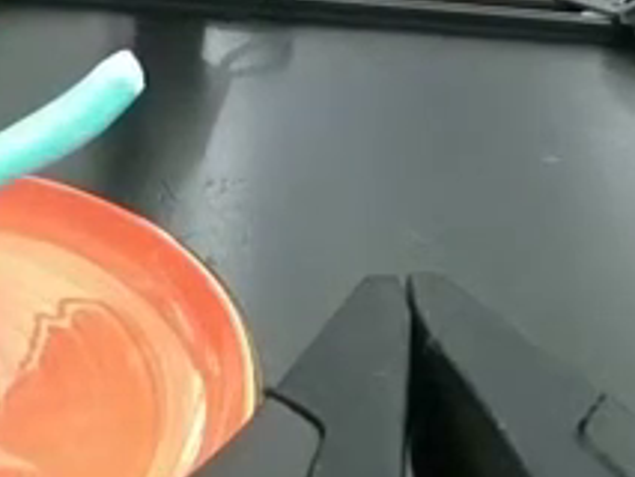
Q: How far back from the lens is the point at <275, 356>?
A: 365 millimeters
Q: Checking: how far is the point at <541, 386> from the point at <505, 213>?
A: 415 millimeters
Q: From this vantage point, how far off is the point at <254, 290>?
A: 396 millimeters
Q: So how far away from us is the point at <183, 25> in this picture?
A: 653 millimeters
Q: Need the closer of the point at <505, 213> and the point at <615, 329> to the camera.
A: The point at <615, 329>
Q: dist the point at <451, 31> to the point at <275, 356>?
A: 421 millimeters
Q: the depth at the point at <451, 31>?
A: 716 millimeters
Q: What depth would a depth sensor at the camera report for the point at <541, 386>?
A: 76 millimeters
